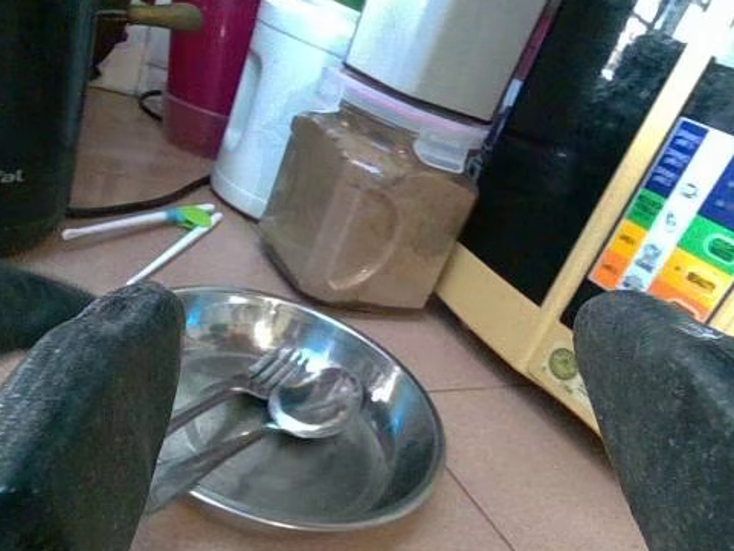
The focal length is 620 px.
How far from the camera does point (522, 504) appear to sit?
31.4cm

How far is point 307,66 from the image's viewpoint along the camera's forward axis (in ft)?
1.507

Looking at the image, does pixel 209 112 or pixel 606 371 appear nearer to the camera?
pixel 606 371

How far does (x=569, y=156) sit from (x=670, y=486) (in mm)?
330

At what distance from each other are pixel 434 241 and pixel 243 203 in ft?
0.578

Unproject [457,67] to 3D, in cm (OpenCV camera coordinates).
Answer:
(5.6, -13.2, 39.3)

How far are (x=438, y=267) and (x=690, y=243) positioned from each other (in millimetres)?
162

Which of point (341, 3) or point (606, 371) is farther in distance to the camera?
point (341, 3)

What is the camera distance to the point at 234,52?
22.53 inches

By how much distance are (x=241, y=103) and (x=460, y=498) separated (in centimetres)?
36.4

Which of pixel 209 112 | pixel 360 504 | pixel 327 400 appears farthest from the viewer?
pixel 209 112

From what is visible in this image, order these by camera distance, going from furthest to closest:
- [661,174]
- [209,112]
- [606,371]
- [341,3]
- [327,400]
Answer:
1. [209,112]
2. [341,3]
3. [661,174]
4. [327,400]
5. [606,371]

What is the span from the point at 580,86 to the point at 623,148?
5.3 cm

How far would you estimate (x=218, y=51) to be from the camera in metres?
0.567

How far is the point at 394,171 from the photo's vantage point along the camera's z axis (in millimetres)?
377

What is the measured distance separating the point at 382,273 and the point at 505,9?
184mm

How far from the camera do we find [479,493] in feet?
1.015

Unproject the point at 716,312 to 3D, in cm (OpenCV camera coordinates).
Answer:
(17.5, 1.8, 31.2)

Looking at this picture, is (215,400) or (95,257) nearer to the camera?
(215,400)

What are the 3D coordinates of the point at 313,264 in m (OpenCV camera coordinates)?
(-0.036, -0.007, 0.402)

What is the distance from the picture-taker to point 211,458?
24.8 cm

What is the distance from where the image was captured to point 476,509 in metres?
0.298

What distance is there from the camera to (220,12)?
1.835 ft
